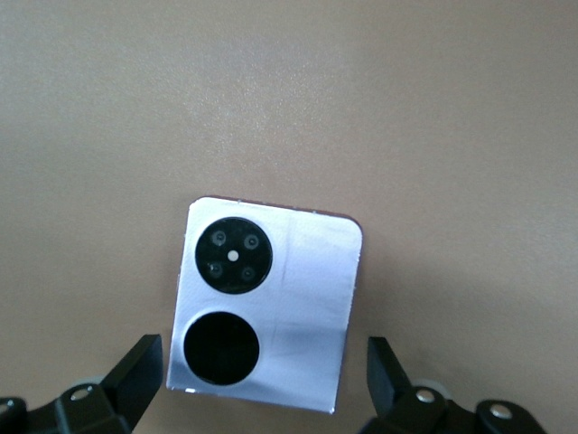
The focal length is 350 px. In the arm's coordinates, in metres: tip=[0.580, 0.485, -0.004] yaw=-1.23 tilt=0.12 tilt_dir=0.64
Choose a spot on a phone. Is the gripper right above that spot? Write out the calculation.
Phone: pixel (264, 305)
Where the gripper would land: (268, 345)
Offset right in the picture ~ 0.000 m
Offset up in the picture ~ 0.023 m
Picture right, in the arm's axes = (cos(yaw), sin(yaw)) = (cos(-1.23), sin(-1.23)) = (0.334, -0.942)
Picture up, in the arm's axes = (-sin(yaw), cos(yaw)) = (0.942, 0.334)
Move = offset right * picture right + offset up * picture up = 0.000 * (0.334, -0.942) + 0.023 * (0.942, 0.334) = (0.022, 0.008) m
Target = tip + move = (0.580, 0.485) + (0.022, 0.008) = (0.602, 0.493) m
Distance to move = sqrt(0.022**2 + 0.008**2) = 0.023 m
Lined up (within 0.02 m)? 0.023 >= 0.02, so no
